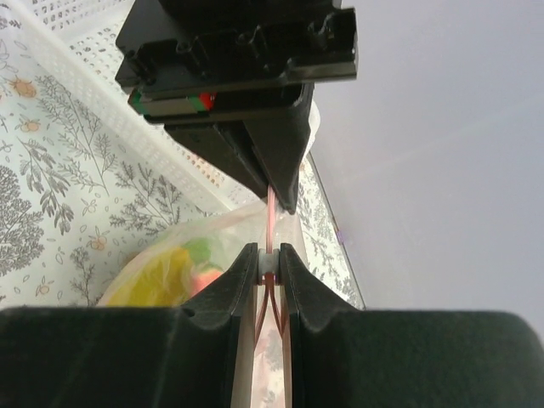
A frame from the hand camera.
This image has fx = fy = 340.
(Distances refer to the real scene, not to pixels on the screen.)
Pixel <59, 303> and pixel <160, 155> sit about 0.177 m from each other.
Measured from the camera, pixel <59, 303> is 0.326 m away.
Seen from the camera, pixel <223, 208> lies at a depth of 0.363 m.
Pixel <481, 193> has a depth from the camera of 0.477 m.
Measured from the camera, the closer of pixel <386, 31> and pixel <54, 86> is pixel <54, 86>.
